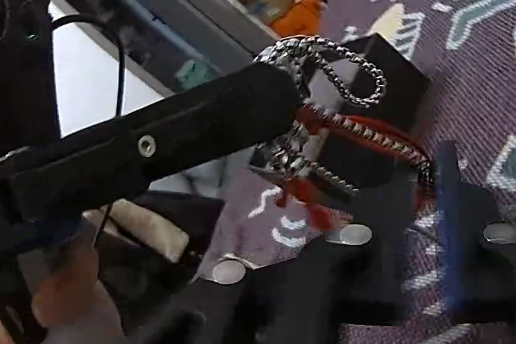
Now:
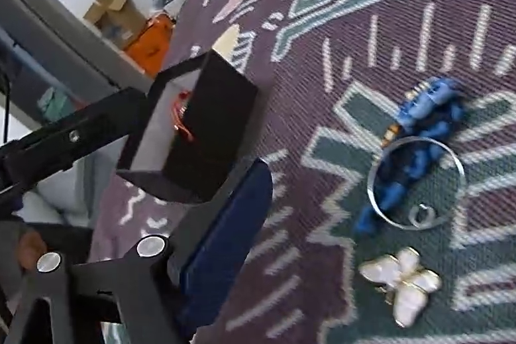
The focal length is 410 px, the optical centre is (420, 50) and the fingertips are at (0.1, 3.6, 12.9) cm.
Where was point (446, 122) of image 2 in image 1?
out of view
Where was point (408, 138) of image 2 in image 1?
out of view
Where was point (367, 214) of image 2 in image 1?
out of view
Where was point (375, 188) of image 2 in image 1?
out of view
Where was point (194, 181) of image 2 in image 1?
[351, 182]
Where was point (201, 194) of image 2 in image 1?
[351, 200]
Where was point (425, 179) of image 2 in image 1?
out of view
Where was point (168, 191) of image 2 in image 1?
[310, 191]
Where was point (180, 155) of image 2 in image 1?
[336, 150]
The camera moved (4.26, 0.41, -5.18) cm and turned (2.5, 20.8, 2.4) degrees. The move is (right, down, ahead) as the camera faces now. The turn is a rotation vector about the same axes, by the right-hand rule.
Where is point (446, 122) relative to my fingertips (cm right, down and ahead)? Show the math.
Same point in image 1: out of view, so can't triangulate
Depth by eye ≈ 22.1 cm
Right of the camera = (x - centre x) × depth / focal length = (446 - 420) × 22.1 / 410 = 1.4 cm
Down from the camera = (y - centre y) × depth / focal length = (122 - 50) × 22.1 / 410 = 3.9 cm
Offset = (right, down, depth) - fingertips = (1.4, 3.9, 22.1) - (0.1, 3.6, 12.9) = (1.3, 0.3, 9.2) cm
Would closing now pinch that exact spot? no
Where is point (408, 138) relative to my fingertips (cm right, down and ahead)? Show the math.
Same point in image 1: out of view, so can't triangulate
Depth by eye ≈ 22.3 cm
Right of the camera = (x - centre x) × depth / focal length = (408 - 420) × 22.3 / 410 = -0.7 cm
Down from the camera = (y - centre y) × depth / focal length = (138 - 50) × 22.3 / 410 = 4.8 cm
Offset = (right, down, depth) - fingertips = (-0.7, 4.8, 22.3) - (0.1, 3.6, 12.9) = (-0.8, 1.2, 9.4) cm
Would closing now pinch that exact spot? no
